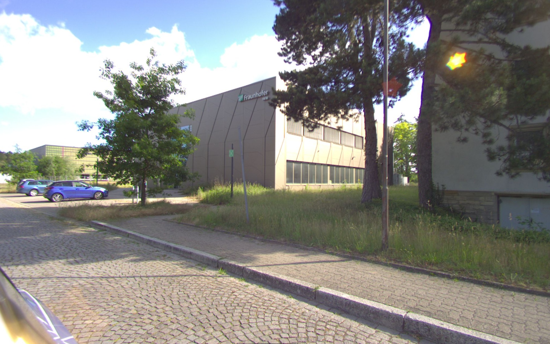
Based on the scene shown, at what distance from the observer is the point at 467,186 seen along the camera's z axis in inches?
598

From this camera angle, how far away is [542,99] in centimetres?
699

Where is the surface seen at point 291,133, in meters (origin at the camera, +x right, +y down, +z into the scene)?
(1.91, -3.32, 26.07)

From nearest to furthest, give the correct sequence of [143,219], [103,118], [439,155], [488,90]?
[488,90], [143,219], [103,118], [439,155]

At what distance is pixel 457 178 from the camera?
15487 millimetres

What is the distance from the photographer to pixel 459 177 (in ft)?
50.6

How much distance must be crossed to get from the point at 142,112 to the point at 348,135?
89.1ft

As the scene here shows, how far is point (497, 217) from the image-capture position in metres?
14.3

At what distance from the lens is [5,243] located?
6.65 m

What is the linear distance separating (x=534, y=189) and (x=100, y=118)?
64.7ft

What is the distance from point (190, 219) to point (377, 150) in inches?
355

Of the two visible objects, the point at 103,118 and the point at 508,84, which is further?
the point at 103,118

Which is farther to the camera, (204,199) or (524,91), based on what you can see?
(204,199)

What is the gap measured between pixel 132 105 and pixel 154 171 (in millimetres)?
3521

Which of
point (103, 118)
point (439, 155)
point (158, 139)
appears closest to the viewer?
point (103, 118)

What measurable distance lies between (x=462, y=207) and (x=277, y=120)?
14.7 m

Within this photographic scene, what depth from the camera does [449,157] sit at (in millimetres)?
15765

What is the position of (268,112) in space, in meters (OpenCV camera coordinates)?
(-0.18, -4.94, 24.83)

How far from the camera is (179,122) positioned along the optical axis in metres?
12.9

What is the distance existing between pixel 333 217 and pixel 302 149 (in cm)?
1868

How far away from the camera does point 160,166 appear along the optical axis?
14.3 meters

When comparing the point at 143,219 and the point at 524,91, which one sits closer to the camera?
the point at 524,91

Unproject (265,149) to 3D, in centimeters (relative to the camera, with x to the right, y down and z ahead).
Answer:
(-44, -182, 2489)
